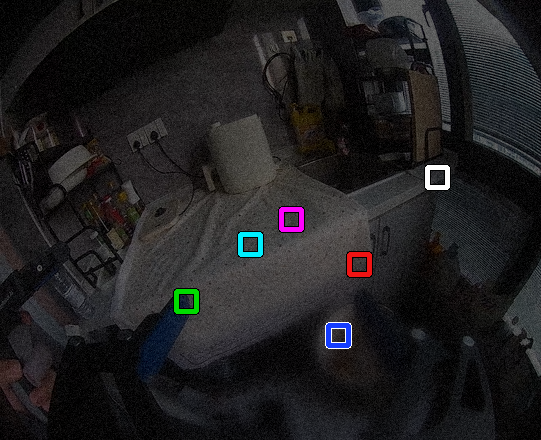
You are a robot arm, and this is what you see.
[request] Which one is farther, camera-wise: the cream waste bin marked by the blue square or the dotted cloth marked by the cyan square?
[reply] The cream waste bin.
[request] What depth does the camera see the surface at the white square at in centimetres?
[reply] Roughly 50.7 centimetres.
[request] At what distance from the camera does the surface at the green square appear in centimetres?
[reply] Roughly 10.9 centimetres.
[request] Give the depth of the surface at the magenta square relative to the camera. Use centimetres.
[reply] Roughly 53.3 centimetres.
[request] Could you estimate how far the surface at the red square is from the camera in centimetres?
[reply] Roughly 53.7 centimetres.
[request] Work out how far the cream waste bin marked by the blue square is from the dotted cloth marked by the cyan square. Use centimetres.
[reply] Roughly 41.2 centimetres.
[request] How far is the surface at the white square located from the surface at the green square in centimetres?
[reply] Roughly 75.7 centimetres.
